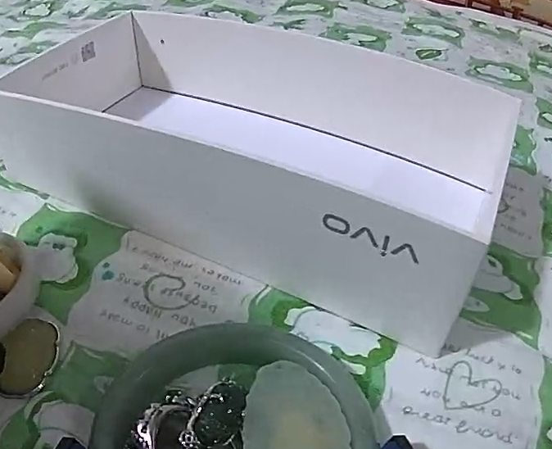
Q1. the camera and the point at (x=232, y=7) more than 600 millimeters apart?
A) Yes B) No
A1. B

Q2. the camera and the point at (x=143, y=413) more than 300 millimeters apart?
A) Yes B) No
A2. B

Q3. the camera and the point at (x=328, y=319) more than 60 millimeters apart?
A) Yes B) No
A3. A

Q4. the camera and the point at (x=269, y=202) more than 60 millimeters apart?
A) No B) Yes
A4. B

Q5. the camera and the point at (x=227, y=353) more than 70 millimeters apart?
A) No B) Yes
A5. B

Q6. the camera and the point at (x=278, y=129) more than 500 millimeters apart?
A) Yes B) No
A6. B

